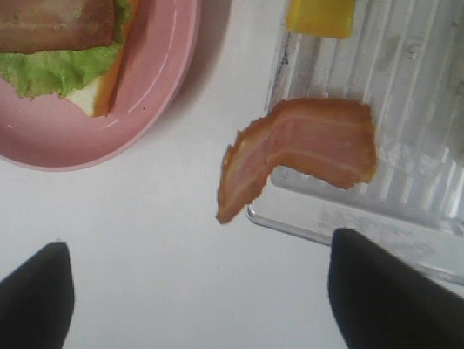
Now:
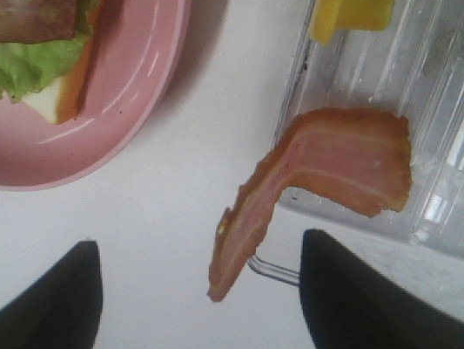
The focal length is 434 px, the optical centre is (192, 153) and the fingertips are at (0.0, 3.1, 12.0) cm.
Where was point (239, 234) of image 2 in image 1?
[239, 175]
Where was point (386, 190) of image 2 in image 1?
[357, 166]
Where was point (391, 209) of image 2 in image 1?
[362, 182]
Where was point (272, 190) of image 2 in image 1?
[265, 156]
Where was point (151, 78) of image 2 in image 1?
[168, 80]
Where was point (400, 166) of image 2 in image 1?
[367, 145]
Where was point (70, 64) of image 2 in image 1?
[107, 66]
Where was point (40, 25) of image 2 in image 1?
[85, 36]
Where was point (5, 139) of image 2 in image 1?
[49, 132]
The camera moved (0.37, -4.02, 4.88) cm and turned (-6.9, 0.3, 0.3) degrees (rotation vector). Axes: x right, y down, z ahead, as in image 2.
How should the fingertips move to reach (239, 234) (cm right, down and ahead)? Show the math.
Match in image 1: (239, 175)
Lens distortion: small
Without the rotation = (239, 175) rotated by (6.9, -0.3, -0.3) degrees = (237, 122)
Disparity in y = 122 - 234 = -112 px
Pixels from centre = 122 - 153 = -31 px
Depth = (focal length * move down - pixels from centre * move ahead) / disparity = (434 * (-4.02) - (-31) * 4.88) / (-112) = (-1744.68 - (-151.28)) / (-112) = -1593.4 / (-112) = 14.2 cm
Right of the camera = (x - centre x) * depth / focal length = (239 - 192) * 14.2 / 434 = 1.5 cm
Down from the camera = (y - centre y) * depth / focal length = (234 - 153) * 14.2 / 434 = 2.7 cm
From the fingertips = (right, down, depth) - fingertips = (1.5, 2.7, 14.2) - (0.0, 3.1, 12.0) = (1.5, -0.4, 2.2) cm
Would the fingertips close on that exact spot? no
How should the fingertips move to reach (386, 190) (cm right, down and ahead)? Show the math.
Match in image 1: (357, 166)
Lens distortion: small
Without the rotation = (357, 166) rotated by (6.9, -0.3, -0.3) degrees = (355, 113)
Disparity in y = 113 - 190 = -77 px
Pixels from centre = 113 - 153 = -40 px
Depth = (focal length * move down - pixels from centre * move ahead) / disparity = (434 * (-4.02) - (-40) * 4.88) / (-77) = (-1744.68 - (-195.2)) / (-77) = -1549.48 / (-77) = 20.1 cm
Right of the camera = (x - centre x) * depth / focal length = (386 - 192) * 20.1 / 434 = 9.0 cm
Down from the camera = (y - centre y) * depth / focal length = (190 - 153) * 20.1 / 434 = 1.7 cm
From the fingertips = (right, down, depth) - fingertips = (9.0, 1.7, 20.1) - (0.0, 3.1, 12.0) = (9.0, -1.4, 8.1) cm
Would the fingertips close on that exact spot? no
